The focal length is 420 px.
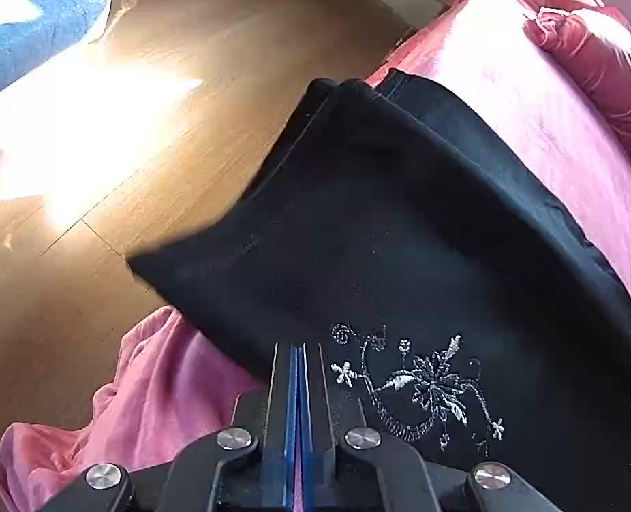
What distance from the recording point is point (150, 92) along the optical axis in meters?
0.782

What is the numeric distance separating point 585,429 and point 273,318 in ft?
0.885

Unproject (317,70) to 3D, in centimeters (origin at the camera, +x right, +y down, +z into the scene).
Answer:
(1.1, -52.5, 110.3)

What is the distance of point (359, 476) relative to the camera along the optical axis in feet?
0.238

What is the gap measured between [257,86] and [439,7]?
0.803m

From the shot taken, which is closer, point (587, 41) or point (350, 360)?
point (350, 360)

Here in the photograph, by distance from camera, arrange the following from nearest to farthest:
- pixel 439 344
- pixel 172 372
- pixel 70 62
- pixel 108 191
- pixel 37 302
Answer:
pixel 172 372, pixel 439 344, pixel 70 62, pixel 37 302, pixel 108 191

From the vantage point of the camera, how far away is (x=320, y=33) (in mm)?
1203

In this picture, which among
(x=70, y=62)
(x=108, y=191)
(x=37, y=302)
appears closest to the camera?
(x=70, y=62)

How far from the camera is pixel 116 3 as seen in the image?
2.723 feet

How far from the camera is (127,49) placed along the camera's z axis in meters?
0.796

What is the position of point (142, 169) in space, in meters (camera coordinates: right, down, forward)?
(-0.315, -0.156, 0.705)

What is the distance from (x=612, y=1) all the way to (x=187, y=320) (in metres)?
1.880

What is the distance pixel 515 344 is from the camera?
263 mm

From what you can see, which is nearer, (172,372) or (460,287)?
(172,372)

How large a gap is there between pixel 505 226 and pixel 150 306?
1.740 feet

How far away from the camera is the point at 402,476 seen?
0.066 metres

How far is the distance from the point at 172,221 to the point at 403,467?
68.9 centimetres

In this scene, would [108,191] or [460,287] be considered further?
[108,191]

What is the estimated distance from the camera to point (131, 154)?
0.704m

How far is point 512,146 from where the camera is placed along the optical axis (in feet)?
1.407

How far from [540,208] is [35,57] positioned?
0.561 meters

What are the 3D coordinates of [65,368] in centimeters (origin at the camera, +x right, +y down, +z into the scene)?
(-35.6, 16.6, 50.9)
